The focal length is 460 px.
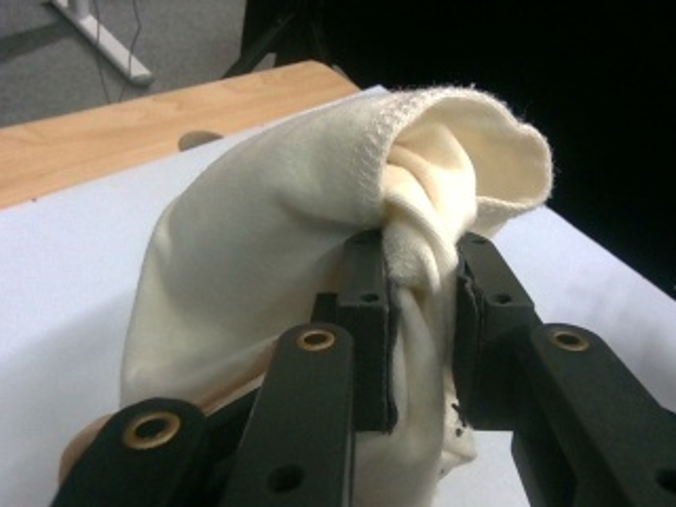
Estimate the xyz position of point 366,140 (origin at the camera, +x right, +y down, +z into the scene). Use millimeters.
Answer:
(6, -23, 91)

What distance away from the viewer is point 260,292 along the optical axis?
11.9cm

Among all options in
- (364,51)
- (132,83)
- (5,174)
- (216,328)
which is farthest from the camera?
(132,83)

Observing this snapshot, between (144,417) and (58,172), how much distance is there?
1.175ft

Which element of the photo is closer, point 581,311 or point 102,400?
point 102,400

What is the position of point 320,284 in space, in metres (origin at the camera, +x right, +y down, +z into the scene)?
(-0.004, 0.007, 0.111)

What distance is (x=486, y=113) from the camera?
107 mm

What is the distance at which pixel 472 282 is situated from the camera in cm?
8.3

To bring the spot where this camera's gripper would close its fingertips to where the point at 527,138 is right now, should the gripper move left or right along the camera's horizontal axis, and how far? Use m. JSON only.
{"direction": "right", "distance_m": 0.031}

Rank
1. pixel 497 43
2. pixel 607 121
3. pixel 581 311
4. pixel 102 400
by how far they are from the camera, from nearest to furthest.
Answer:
pixel 102 400 < pixel 581 311 < pixel 607 121 < pixel 497 43

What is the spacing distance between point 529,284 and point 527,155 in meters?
0.314

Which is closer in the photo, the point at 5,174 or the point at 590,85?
the point at 5,174

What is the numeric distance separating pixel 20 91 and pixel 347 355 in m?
1.574

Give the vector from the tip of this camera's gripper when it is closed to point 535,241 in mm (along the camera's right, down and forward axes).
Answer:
(182, -19, 339)

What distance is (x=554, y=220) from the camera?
48.9 centimetres

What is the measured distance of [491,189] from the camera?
12.7 cm

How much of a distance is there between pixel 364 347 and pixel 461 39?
99.9cm

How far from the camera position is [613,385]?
0.059m

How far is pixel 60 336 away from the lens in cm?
25.7

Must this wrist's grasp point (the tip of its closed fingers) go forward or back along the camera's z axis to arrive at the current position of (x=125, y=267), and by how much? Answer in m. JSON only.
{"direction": "forward", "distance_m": 0.183}

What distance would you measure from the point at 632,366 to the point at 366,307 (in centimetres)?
40.0

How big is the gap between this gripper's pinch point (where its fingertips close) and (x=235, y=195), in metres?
0.049

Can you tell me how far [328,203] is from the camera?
0.097 m

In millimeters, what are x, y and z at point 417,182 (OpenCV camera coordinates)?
(17, -15, 96)

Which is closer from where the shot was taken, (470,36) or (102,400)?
(102,400)

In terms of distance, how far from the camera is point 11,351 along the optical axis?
0.802 feet

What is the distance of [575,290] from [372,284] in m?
0.405
